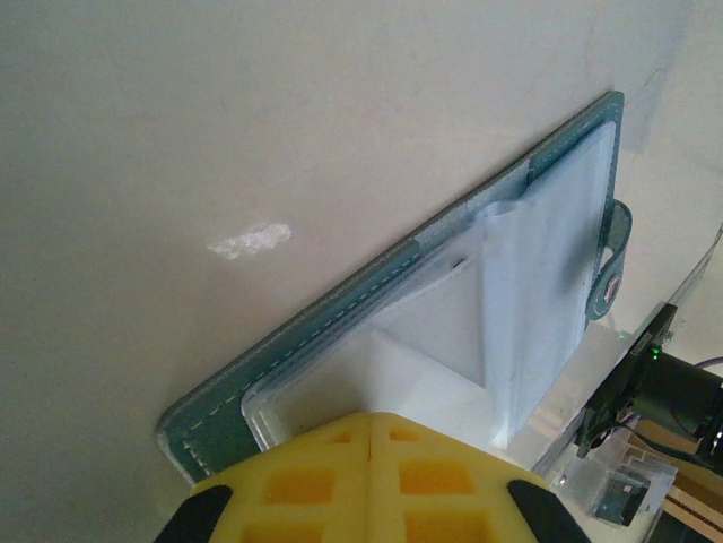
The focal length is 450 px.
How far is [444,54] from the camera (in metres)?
0.079

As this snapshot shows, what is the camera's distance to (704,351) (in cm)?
63.4

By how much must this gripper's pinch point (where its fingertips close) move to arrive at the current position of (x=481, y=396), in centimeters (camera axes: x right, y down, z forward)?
(3.6, 0.4, 4.5)

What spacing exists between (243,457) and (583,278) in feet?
0.495

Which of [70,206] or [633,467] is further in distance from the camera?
[633,467]

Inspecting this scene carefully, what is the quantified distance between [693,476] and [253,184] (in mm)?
1132

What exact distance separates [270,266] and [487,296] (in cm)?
6.8

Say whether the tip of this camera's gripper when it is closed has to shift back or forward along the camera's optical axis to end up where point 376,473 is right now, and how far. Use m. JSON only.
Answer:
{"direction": "back", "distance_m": 0.027}

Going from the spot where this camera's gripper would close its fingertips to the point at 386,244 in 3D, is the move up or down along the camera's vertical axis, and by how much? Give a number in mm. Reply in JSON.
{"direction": "up", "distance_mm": 40}

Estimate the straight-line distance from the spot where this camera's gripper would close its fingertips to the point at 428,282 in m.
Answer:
0.035

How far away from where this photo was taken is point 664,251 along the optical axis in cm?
31.9

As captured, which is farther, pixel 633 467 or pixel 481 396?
pixel 633 467

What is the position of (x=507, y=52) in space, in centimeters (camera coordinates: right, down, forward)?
(3.0, -4.5, 9.2)

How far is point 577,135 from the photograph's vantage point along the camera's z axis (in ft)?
0.420

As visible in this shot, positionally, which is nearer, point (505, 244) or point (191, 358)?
point (191, 358)

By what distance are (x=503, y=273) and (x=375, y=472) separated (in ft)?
0.230

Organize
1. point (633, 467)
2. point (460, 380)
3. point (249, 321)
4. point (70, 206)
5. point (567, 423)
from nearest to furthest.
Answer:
point (70, 206), point (249, 321), point (460, 380), point (567, 423), point (633, 467)

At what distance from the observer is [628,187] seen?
190 mm

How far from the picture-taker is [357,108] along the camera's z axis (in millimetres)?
69

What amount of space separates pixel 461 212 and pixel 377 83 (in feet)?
0.127

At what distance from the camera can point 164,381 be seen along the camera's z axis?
2.48 inches

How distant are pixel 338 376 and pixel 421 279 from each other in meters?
0.027

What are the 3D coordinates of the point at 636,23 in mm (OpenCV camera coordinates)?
(83, -75, 132)

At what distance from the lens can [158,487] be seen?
2.73 inches

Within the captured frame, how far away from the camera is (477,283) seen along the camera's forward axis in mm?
111

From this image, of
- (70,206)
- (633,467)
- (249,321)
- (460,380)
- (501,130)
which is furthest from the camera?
(633,467)

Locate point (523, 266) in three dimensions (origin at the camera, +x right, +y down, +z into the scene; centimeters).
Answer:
(4.6, -0.1, 12.7)
